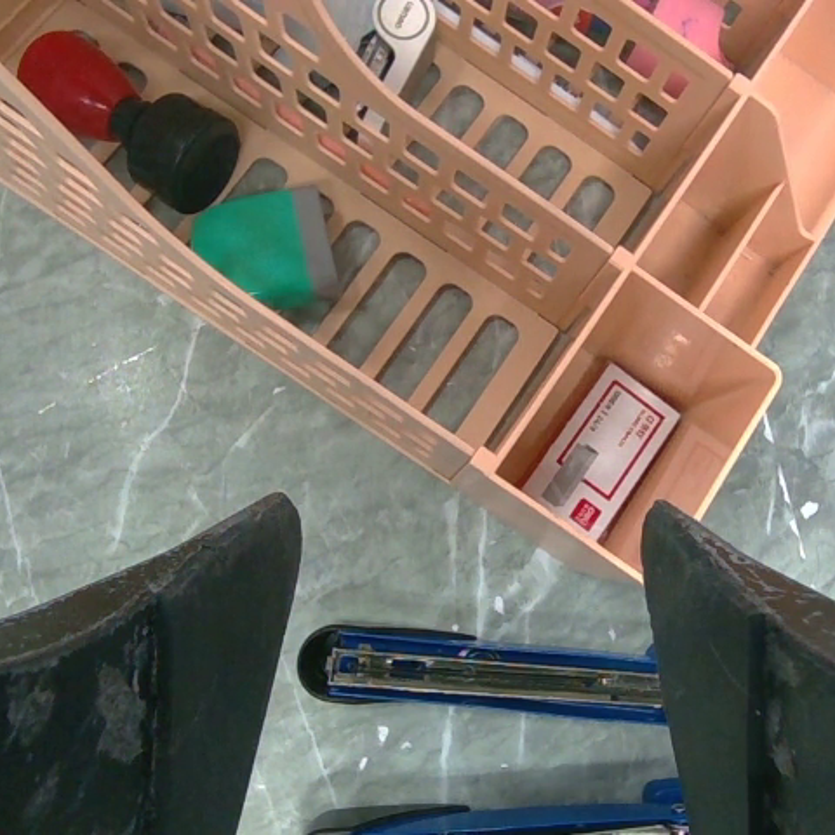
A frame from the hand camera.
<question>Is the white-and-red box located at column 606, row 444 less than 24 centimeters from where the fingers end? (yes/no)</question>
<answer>Yes</answer>
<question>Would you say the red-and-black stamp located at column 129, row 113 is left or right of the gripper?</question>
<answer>Left</answer>
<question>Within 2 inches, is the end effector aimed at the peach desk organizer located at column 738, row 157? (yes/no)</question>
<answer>No</answer>
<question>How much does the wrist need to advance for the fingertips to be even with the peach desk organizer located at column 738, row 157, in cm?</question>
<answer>18.2 centimeters</answer>
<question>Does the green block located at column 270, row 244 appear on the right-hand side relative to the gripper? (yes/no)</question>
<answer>No</answer>
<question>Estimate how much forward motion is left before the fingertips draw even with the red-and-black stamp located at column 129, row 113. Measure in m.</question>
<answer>0.183 meters</answer>
